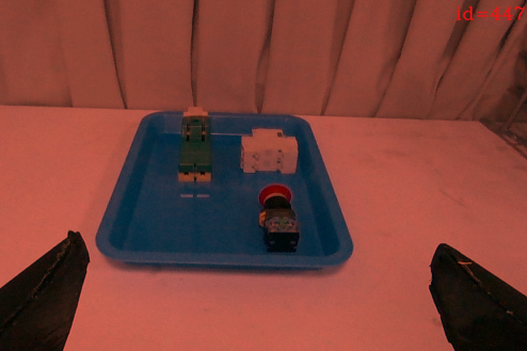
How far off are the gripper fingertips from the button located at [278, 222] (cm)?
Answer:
About 36.5 cm.
